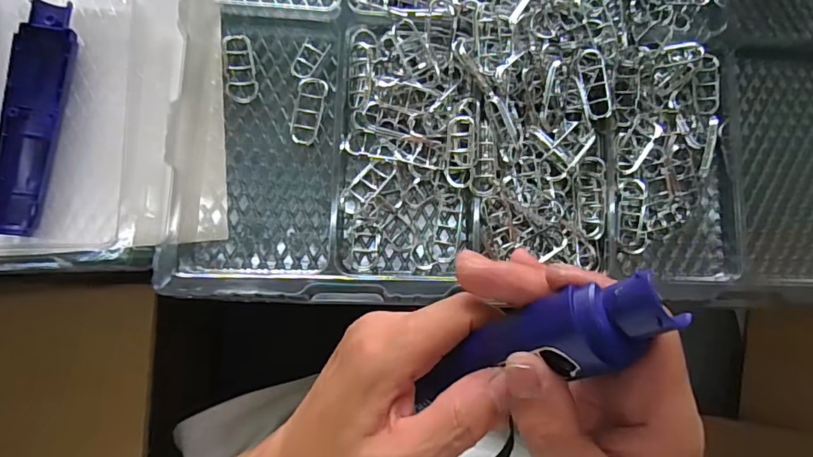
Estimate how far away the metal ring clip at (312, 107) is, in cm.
38.6
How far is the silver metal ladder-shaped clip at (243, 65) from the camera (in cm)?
38.4
